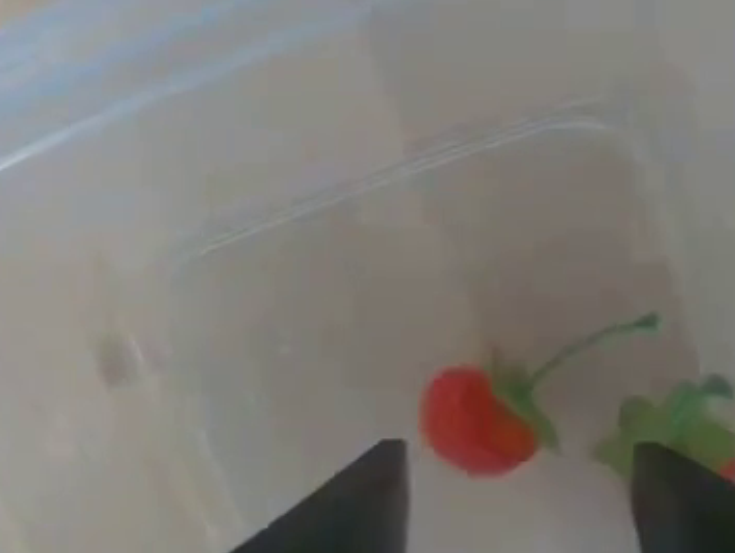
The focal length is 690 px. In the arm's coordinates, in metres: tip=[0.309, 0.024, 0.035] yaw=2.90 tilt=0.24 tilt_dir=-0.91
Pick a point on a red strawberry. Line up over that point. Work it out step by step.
Red strawberry: pixel (488, 429)
Where the gripper would land: (550, 415)
Error right in the picture ≈ -0.013 m
Error up in the picture ≈ -0.003 m
Picture right, in the arm's axes = (cos(yaw), sin(yaw)) = (cos(2.90), sin(2.90)) = (-0.971, 0.239)
Picture up, in the arm's axes = (-sin(yaw), cos(yaw)) = (-0.239, -0.971)
Move = error right × picture right + error up × picture up = -0.013 × (-0.971, 0.239) + (-0.003) × (-0.239, -0.971) = (0.013, 0.000) m
New position = tip + move = (0.309, 0.024) + (0.013, 0.000) = (0.322, 0.024) m
Length of the move = √(0.013² + 0.000²) = 0.013 m
Already lined up (within 0.02 m)? 0.013 < 0.02, so yes
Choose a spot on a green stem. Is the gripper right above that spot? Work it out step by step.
Green stem: pixel (648, 321)
Where the gripper would land: (550, 415)
Error right in the picture ≈ 0.019 m
Error up in the picture ≈ 0.021 m
Picture right, in the arm's axes = (cos(yaw), sin(yaw)) = (cos(2.90), sin(2.90)) = (-0.971, 0.239)
Picture up, in the arm's axes = (-sin(yaw), cos(yaw)) = (-0.239, -0.971)
Move = error right × picture right + error up × picture up = 0.019 × (-0.971, 0.239) + 0.021 × (-0.239, -0.971) = (-0.023, -0.016) m
New position = tip + move = (0.309, 0.024) + (-0.023, -0.016) = (0.286, 0.008) m
Length of the move = √((-0.023)² + (-0.016)²) = 0.028 m
Lined up (within 0.02 m)? 0.028 ≥ 0.02, so no
